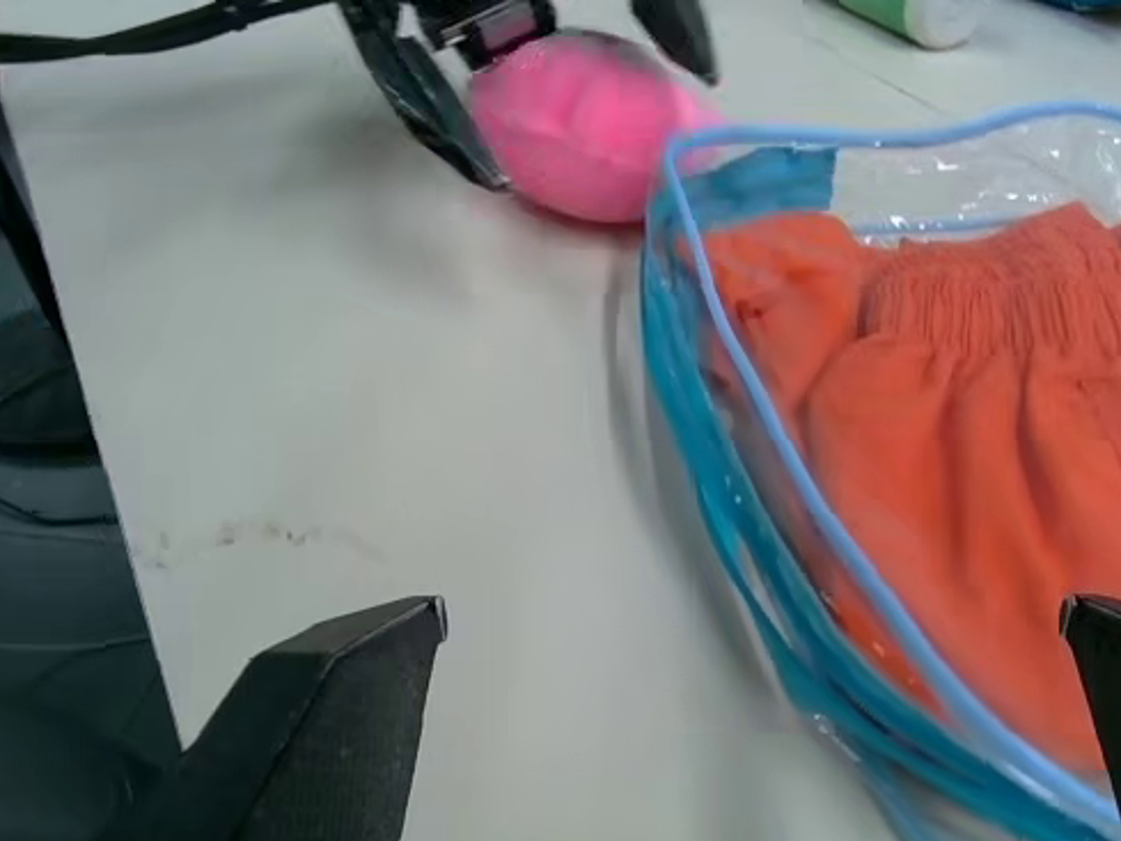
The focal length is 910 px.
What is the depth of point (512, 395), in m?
0.267
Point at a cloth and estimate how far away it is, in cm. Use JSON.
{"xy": [1041, 411], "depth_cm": 23.4}
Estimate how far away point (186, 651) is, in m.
0.200
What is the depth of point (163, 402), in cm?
25.5
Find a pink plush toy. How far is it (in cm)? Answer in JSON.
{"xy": [578, 113], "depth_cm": 29.8}
